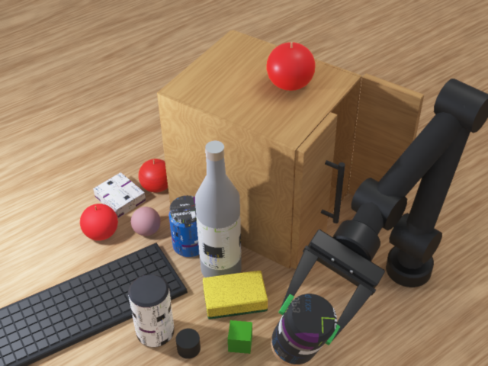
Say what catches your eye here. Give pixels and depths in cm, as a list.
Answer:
- block (240, 337): 125.6 cm
- sponge (235, 294): 132.4 cm

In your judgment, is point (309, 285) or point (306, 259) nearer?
point (306, 259)

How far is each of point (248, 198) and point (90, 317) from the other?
34.5cm

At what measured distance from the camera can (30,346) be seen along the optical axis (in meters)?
1.273

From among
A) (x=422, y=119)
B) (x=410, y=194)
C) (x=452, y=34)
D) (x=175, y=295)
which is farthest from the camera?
(x=452, y=34)

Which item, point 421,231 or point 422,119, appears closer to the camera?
point 421,231

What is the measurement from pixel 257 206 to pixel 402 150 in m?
0.289

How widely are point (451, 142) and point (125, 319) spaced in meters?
0.627

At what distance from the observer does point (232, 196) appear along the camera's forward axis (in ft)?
4.127

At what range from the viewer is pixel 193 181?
1.409 metres

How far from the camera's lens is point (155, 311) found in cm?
121.6

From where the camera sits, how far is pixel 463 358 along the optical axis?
1265 millimetres

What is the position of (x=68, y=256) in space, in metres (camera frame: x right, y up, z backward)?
(-0.334, -0.140, -1.435)

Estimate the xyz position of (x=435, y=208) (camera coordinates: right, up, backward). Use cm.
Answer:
(32.1, -4.3, -127.2)

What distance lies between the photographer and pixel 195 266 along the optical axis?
1.413m

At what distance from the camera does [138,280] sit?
4.057 ft

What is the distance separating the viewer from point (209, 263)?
1.351m

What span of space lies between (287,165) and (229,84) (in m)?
0.199
